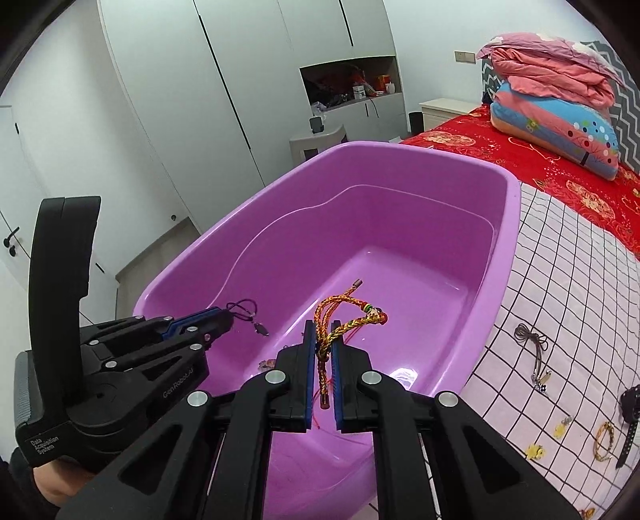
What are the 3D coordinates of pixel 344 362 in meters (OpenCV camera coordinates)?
(0.009, 0.035, 0.091)

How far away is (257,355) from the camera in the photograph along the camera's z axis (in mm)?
324

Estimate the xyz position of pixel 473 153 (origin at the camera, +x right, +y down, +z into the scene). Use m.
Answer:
(0.485, -0.382, 0.612)

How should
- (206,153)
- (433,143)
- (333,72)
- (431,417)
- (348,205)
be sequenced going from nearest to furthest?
1. (431,417)
2. (348,205)
3. (433,143)
4. (206,153)
5. (333,72)

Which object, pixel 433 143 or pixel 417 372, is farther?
pixel 433 143

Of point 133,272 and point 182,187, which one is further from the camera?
point 133,272

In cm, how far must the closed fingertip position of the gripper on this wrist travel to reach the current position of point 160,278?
18.0

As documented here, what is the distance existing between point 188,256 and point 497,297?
0.26 m

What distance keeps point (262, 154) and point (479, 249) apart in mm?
1462

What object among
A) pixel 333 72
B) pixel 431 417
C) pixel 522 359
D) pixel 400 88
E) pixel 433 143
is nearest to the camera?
pixel 431 417

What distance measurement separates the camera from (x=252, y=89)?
1105 millimetres

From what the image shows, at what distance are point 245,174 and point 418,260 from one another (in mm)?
1360

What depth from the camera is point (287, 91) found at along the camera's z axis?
123.0 centimetres

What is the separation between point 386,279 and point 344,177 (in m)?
0.17

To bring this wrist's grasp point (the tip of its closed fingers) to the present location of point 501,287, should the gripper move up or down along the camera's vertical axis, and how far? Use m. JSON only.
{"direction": "up", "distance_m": 0.028}

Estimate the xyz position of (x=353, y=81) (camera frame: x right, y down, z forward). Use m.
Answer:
(0.273, -1.680, 1.664)

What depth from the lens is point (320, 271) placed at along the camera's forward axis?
0.37m

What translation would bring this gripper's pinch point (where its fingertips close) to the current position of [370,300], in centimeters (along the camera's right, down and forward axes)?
(6.9, 0.4, 22.1)

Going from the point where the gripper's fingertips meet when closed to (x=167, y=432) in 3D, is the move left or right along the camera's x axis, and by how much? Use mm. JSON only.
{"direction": "left", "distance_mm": 45}

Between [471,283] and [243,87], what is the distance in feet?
4.90

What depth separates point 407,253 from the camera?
1.214 ft

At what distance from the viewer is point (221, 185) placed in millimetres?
1353

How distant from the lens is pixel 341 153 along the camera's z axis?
311 mm

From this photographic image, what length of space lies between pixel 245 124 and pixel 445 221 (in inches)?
54.56

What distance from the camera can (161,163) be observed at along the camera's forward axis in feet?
3.47

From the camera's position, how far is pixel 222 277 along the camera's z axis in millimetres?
256
